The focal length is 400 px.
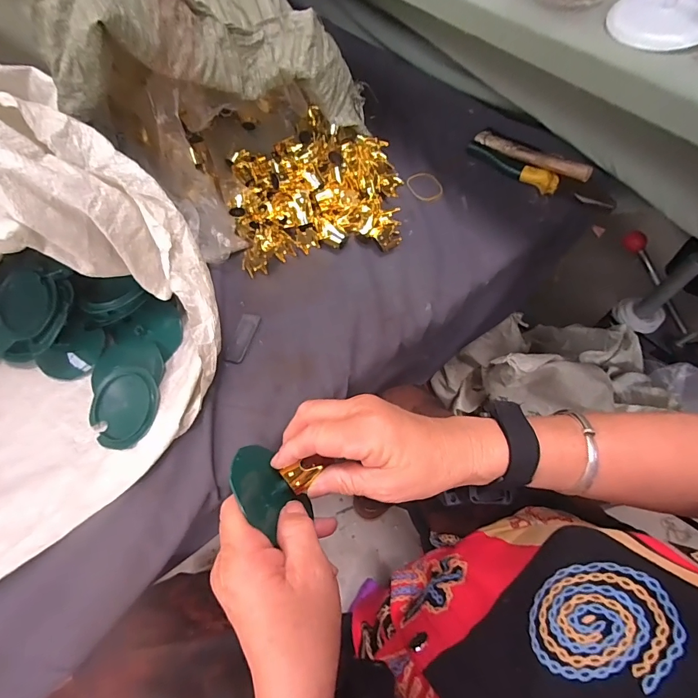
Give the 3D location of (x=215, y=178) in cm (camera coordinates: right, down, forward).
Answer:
(-17.4, -22.2, 51.3)

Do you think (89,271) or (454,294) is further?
(454,294)

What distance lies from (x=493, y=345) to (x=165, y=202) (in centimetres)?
48.5

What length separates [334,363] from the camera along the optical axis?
1.297ft

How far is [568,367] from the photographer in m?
0.519

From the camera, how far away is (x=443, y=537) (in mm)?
415

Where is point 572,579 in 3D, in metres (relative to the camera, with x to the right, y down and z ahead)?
(0.127, 0.131, 0.225)

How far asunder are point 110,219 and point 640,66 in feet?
1.381

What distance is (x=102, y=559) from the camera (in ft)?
1.087

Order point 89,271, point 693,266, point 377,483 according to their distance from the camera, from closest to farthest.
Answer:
1. point 377,483
2. point 89,271
3. point 693,266

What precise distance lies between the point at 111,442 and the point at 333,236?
0.309 metres

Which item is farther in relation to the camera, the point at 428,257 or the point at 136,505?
the point at 428,257

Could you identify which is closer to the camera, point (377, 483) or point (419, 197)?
point (377, 483)

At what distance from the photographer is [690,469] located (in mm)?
262

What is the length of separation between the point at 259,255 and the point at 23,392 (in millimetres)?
279

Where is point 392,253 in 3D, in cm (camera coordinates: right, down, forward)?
(5.0, -11.0, 45.6)

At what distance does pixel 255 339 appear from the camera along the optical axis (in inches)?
16.34

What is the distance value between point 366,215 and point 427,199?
84 millimetres

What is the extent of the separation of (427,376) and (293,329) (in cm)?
22.3

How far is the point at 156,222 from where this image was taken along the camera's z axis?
328 mm

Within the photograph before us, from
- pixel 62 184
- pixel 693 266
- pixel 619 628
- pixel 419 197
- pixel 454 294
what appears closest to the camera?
pixel 619 628

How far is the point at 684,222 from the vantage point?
1.450 ft

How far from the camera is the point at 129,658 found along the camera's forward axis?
34.1 centimetres
